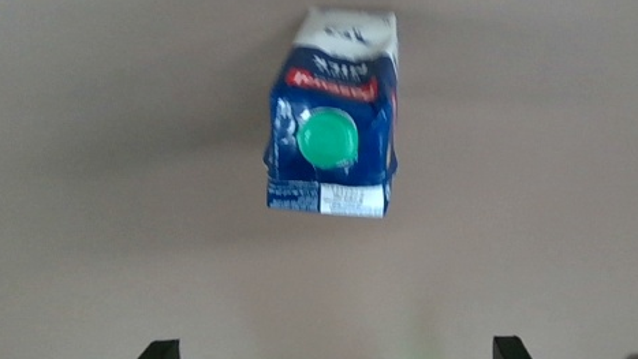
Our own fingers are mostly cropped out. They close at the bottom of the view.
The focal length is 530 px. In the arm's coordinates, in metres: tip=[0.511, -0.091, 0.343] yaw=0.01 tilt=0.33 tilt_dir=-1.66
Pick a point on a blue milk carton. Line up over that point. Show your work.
Blue milk carton: at (331, 157)
Spot straight below the gripper: (357, 150)
Error right in the image: about -0.015 m
Error up in the image: about -0.004 m
Image right, in the arm's axes = (cos(yaw), sin(yaw)) = (cos(0.01), sin(0.01)) = (1.000, 0.010)
Image up, in the arm's axes = (-sin(yaw), cos(yaw)) = (-0.010, 1.000)
Move = error right * image right + error up * image up = -0.015 * (1.000, 0.010) + (-0.004) * (-0.010, 1.000) = (-0.015, -0.004) m
New position = tip + move = (0.511, -0.091) + (-0.015, -0.004) = (0.496, -0.095) m
Length of the move = sqrt((-0.015)^2 + (-0.004)^2) = 0.016 m
Lined up before the move (within 0.02 m)? 0.016 < 0.02, so yes
